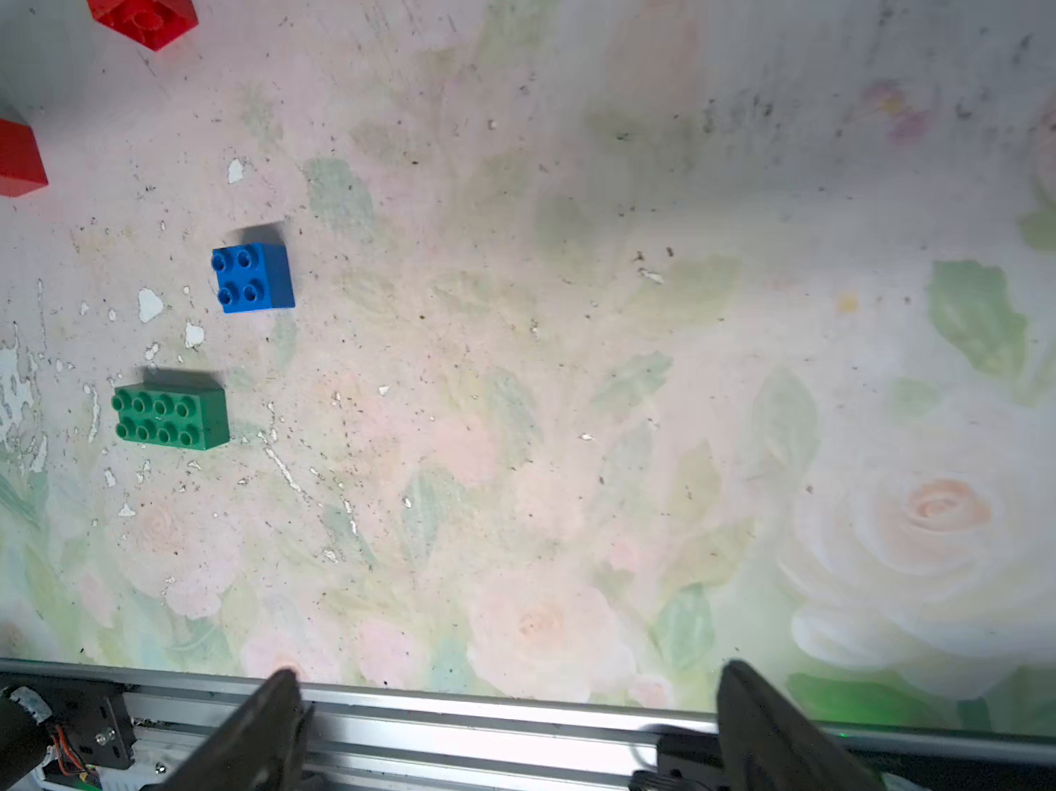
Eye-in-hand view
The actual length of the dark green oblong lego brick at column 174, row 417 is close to 0.071 m.
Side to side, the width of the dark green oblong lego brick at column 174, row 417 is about 0.034 m.
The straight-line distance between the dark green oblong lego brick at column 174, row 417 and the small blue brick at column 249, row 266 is 0.105 m.
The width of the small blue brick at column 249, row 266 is 0.038 m.
